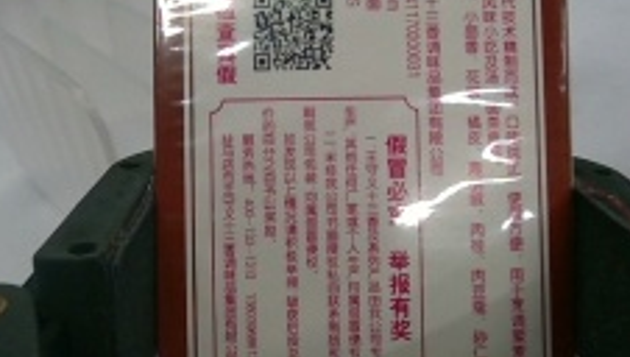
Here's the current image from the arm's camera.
| farther from viewpoint the surface at (15, 96) vs the surface at (553, 76) | the surface at (15, 96) |
| depth to the surface at (531, 104) | 7.7 centimeters |
| depth of the surface at (294, 82) | 7.5 centimeters |
| the surface at (252, 62) z-depth | 7.5 centimeters |
| the surface at (519, 54) range from camera | 7.7 centimeters |
| Euclidean distance the surface at (531, 104) to the surface at (252, 62) | 3.6 centimeters |
| the surface at (285, 149) depth from viewpoint | 7.5 centimeters |
| the surface at (294, 82) distance from the surface at (15, 96) | 15.6 centimeters |
